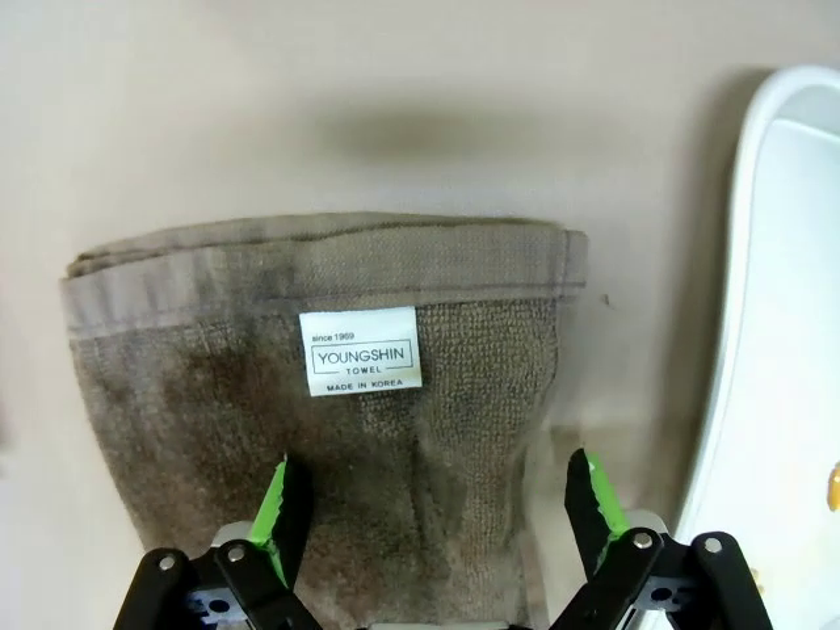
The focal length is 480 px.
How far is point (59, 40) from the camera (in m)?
0.112
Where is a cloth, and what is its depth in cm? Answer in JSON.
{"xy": [185, 327], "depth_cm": 12.7}
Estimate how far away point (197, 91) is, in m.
0.122
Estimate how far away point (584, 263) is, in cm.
12.6
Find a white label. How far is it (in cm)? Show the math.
Location: (360, 351)
Edge pixels: (305, 355), (418, 345)
Apparent size = sqrt((418 - 305)^2 + (355 - 345)^2) = 113 px
True size: about 3.1 cm
Distance from the camera = focal length * true size / apparent size = 480 * 3.1 / 113 = 13.2 cm
